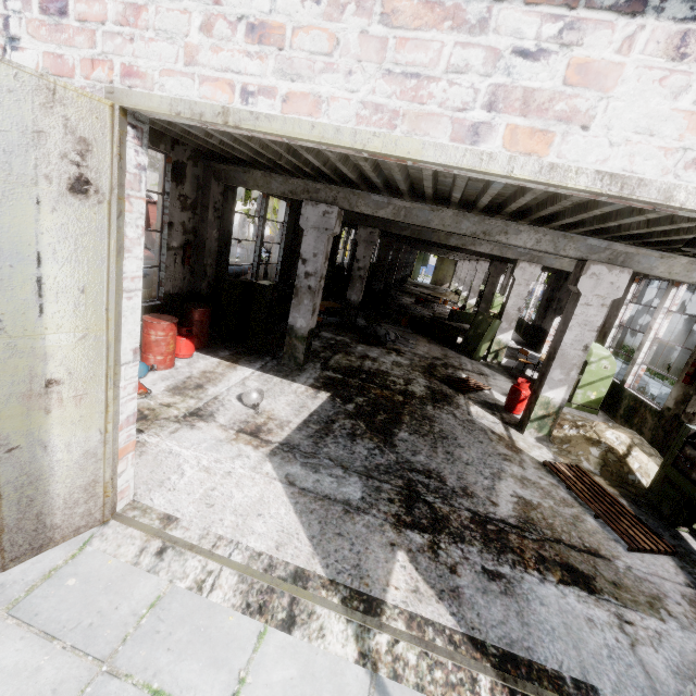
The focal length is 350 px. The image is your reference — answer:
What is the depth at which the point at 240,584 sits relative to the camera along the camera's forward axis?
3369 mm

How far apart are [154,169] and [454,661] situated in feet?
62.3

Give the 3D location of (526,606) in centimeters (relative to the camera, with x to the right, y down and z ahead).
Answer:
(195, 281, 379)

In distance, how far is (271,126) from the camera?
2.36 m

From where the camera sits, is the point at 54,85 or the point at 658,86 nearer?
the point at 658,86

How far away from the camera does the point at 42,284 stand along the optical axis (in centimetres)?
254

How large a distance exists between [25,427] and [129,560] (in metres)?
1.65

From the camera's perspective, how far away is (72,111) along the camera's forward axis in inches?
92.9

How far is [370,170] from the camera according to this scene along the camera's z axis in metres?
6.00

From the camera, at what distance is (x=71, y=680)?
8.27 feet

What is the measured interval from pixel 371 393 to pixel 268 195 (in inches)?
297

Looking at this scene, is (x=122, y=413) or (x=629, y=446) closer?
(x=122, y=413)

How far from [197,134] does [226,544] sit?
6661 mm

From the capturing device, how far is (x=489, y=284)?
18422 millimetres

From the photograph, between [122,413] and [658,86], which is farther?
[122,413]

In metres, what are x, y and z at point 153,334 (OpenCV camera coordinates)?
(-3.80, -0.27, 6.82)

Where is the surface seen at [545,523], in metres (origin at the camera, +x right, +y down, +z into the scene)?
(2.93, 2.60, 5.16)

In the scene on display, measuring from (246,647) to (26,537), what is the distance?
2138mm

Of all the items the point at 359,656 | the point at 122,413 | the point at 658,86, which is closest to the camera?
the point at 658,86

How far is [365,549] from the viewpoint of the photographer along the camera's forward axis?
13.2 feet

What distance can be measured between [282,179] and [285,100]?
19.7 feet

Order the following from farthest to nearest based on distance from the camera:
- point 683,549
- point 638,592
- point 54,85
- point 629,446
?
point 629,446 → point 683,549 → point 638,592 → point 54,85

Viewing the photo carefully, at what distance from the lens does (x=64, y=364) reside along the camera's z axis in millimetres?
2832
